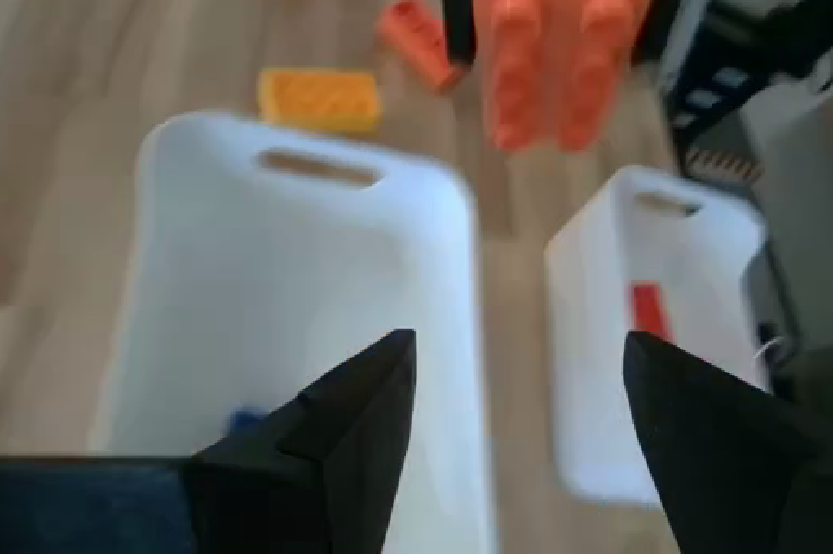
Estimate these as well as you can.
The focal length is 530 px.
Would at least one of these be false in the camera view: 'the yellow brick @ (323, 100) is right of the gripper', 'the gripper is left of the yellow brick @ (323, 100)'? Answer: yes
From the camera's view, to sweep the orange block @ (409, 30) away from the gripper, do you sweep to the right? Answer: no
